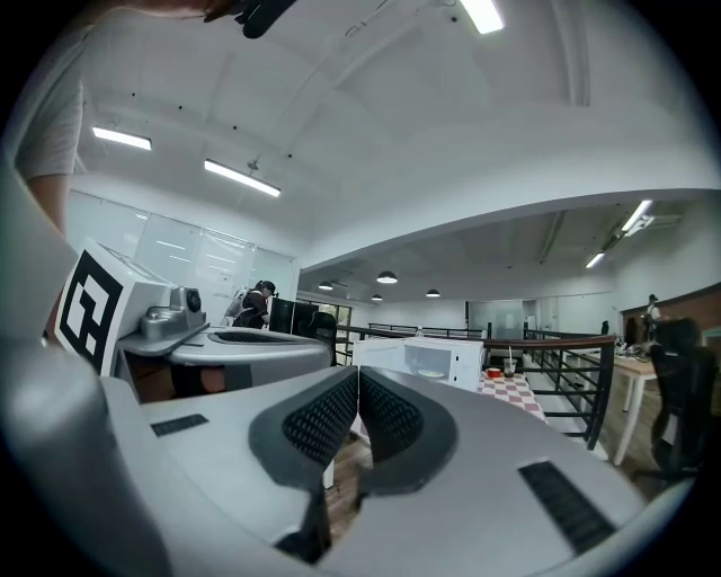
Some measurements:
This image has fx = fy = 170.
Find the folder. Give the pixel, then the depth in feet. I can't see the folder here.
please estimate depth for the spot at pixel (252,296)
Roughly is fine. The camera is separated from the spot at pixel (252,296) by 6 feet.
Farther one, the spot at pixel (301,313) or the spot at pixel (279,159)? Between the spot at pixel (301,313) and the spot at pixel (279,159), the more distant from the lens is the spot at pixel (279,159).
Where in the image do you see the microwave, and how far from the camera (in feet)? (442,360), 3 feet
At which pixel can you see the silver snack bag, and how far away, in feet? I can't answer that: there isn't a silver snack bag in the photo.
